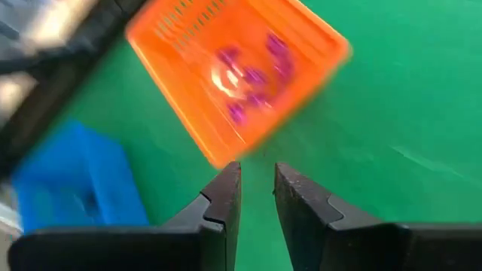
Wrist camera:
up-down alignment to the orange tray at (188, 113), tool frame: up: 6 millimeters
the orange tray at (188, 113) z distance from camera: 184 millimeters
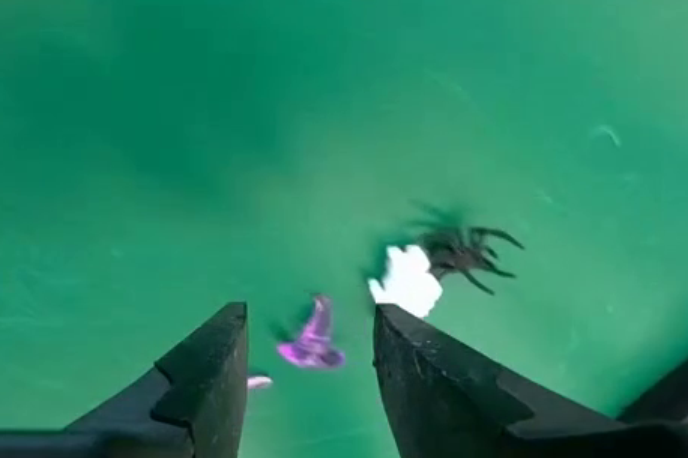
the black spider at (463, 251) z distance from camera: 162 millimeters
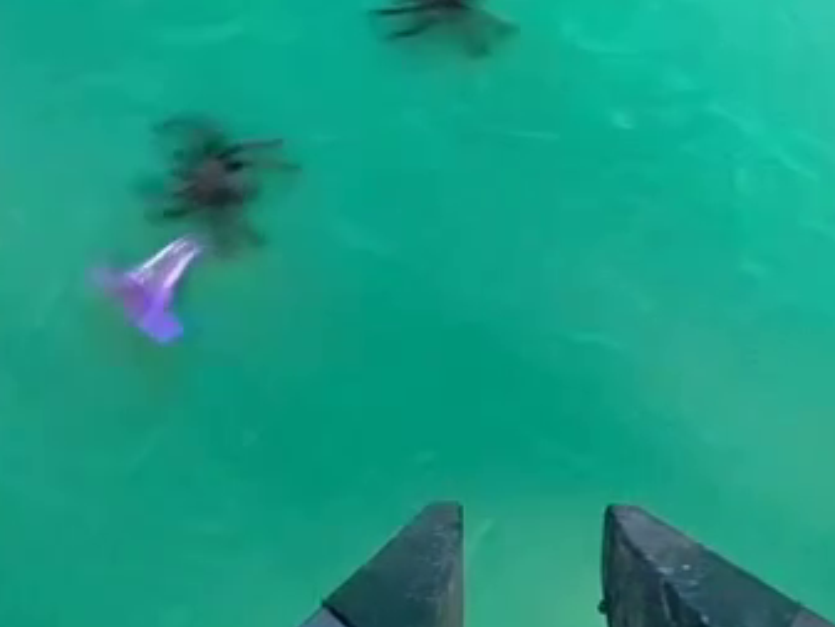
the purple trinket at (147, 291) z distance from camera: 186 millimeters
